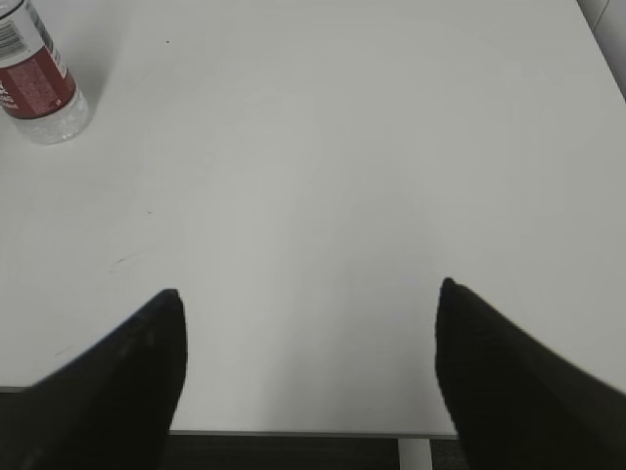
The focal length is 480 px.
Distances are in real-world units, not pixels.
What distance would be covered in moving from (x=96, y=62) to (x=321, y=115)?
24.2 centimetres

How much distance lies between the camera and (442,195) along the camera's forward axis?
1.292ft

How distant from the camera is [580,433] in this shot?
63 mm

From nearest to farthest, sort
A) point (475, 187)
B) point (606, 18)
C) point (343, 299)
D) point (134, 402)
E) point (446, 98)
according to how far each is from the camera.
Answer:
point (134, 402) < point (343, 299) < point (475, 187) < point (446, 98) < point (606, 18)

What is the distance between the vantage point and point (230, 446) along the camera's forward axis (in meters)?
0.30

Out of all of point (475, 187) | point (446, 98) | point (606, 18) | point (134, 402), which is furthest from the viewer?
point (606, 18)

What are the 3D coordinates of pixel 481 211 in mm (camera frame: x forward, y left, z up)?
(384, -133, 4)

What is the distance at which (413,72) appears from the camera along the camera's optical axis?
47.7cm

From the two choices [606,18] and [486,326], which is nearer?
[486,326]

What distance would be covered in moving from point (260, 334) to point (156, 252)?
10.7 cm

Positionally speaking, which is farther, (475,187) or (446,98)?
(446,98)

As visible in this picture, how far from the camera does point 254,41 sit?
509 millimetres

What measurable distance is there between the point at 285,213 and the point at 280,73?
16.9 cm

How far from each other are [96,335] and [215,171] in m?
0.16

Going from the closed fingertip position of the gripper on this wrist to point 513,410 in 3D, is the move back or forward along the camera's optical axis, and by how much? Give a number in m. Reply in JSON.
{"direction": "back", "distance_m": 0.040}

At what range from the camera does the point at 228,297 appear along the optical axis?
1.141ft

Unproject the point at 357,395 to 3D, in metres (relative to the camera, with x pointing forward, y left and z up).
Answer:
(0.308, -0.027, -0.114)

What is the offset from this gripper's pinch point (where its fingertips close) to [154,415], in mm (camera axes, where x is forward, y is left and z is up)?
(-22, 32, -15)

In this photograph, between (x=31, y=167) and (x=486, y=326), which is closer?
(x=486, y=326)

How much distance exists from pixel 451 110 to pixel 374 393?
26.8cm

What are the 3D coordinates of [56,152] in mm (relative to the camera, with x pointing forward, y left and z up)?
(428, 229, 57)

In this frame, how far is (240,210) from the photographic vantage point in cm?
39.0

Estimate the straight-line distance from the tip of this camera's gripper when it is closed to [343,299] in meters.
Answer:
0.23

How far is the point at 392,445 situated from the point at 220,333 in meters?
0.13

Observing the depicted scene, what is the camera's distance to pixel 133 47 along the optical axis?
1.660ft

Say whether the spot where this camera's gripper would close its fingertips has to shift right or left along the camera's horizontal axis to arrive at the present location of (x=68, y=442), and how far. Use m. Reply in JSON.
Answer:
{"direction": "left", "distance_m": 0.032}

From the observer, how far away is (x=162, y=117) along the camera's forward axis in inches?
17.70
